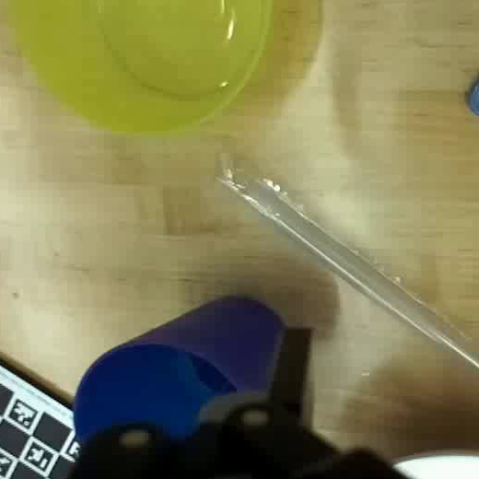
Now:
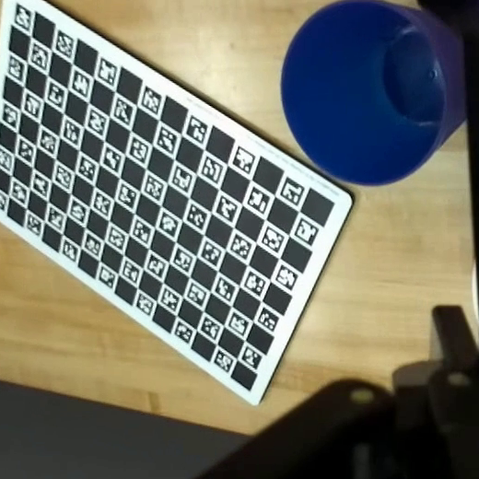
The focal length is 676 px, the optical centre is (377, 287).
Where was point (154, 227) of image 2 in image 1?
out of view
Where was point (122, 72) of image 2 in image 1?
out of view
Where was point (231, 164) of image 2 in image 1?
[6, 415]
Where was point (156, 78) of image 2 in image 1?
out of view
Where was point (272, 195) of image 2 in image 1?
[54, 451]
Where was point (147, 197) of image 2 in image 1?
out of view
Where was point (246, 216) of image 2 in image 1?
[21, 469]
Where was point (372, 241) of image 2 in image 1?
out of view
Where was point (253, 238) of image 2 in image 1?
out of view
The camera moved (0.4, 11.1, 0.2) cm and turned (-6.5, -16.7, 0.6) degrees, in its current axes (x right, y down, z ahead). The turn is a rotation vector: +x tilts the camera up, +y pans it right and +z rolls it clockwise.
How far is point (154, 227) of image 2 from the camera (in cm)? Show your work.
Match in image 1: out of view, so can't triangulate
Depth by eye ≈ 50.6 cm
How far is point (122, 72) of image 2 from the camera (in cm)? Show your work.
Match in image 1: out of view, so can't triangulate
Depth by eye ≈ 46.6 cm
